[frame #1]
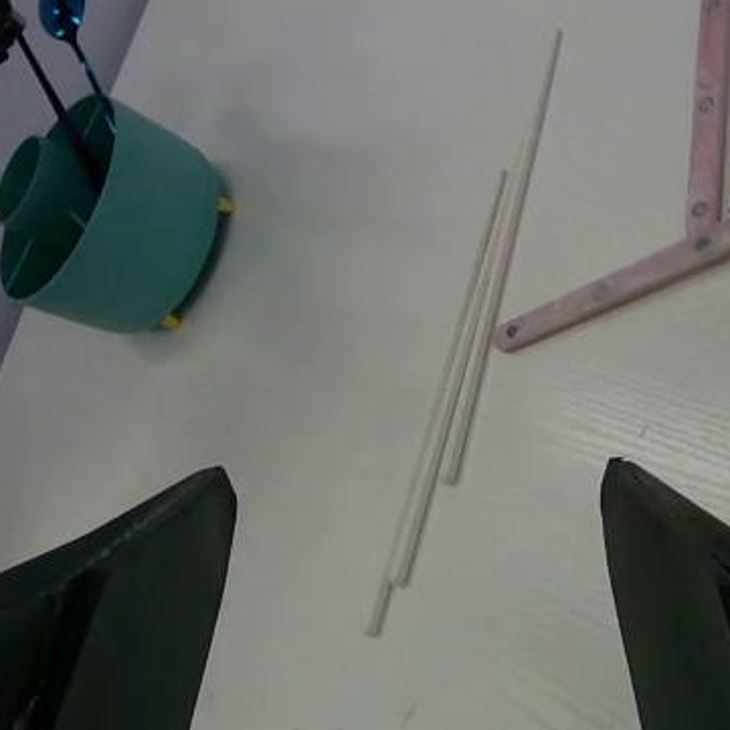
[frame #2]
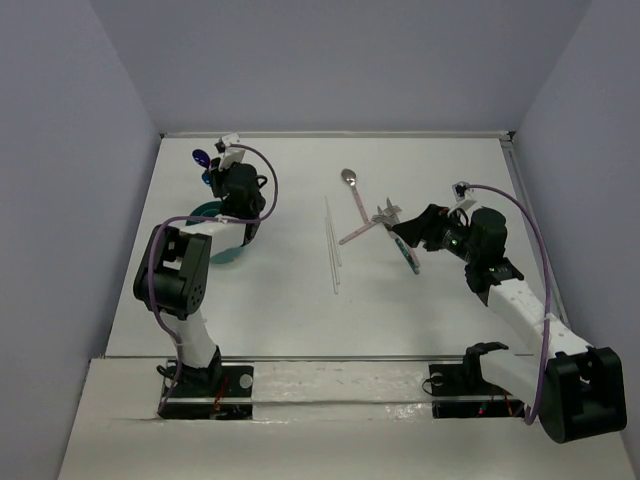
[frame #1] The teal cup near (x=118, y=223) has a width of 0.146 meters.
